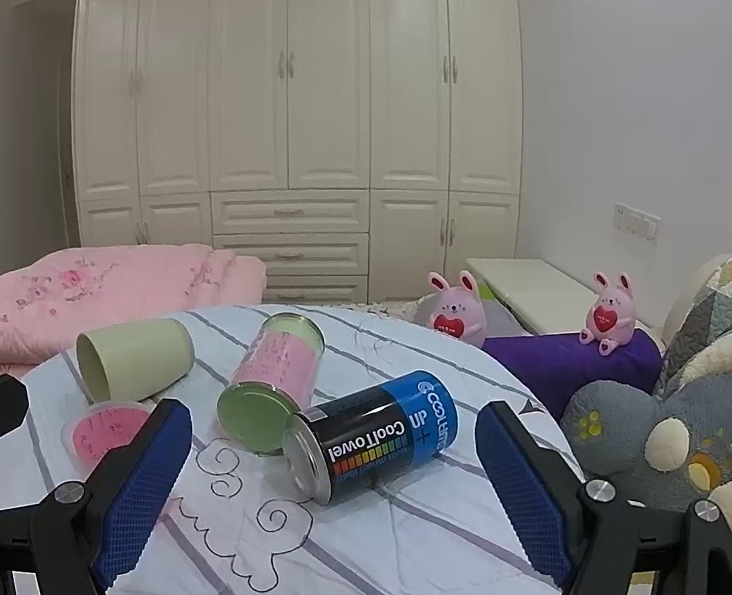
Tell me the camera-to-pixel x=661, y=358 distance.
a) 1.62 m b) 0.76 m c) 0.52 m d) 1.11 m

b)

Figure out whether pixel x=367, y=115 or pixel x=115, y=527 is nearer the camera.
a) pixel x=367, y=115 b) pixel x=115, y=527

b)

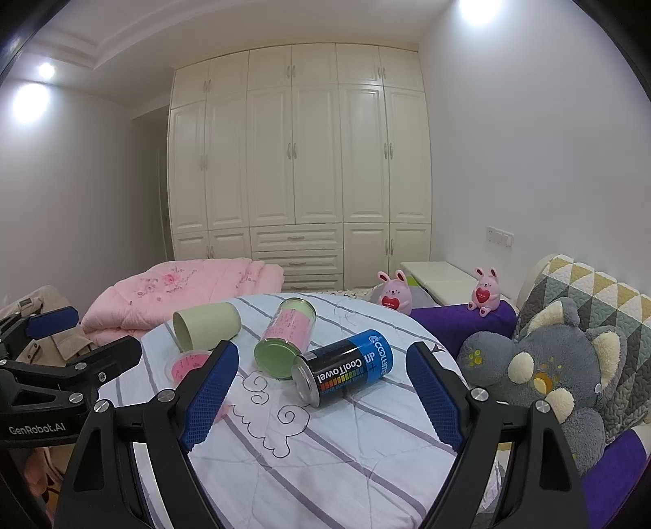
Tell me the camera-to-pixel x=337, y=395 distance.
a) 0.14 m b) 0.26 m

b)

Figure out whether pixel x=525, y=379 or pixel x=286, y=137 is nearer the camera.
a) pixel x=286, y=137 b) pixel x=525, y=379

b)

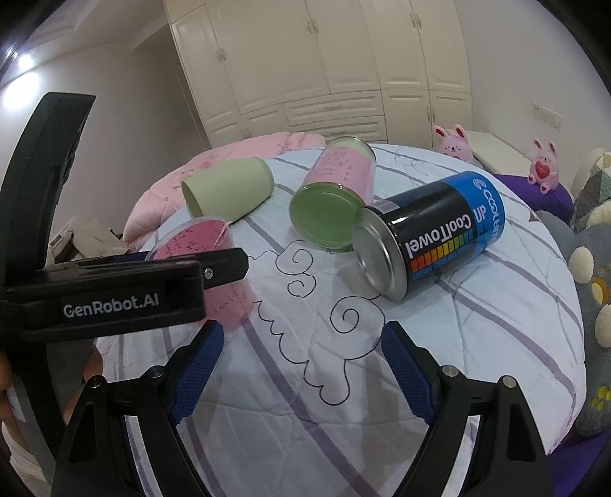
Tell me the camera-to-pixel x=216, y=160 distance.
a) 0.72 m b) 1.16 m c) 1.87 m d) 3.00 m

b)

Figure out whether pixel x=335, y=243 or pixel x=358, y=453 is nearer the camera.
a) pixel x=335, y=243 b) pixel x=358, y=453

b)

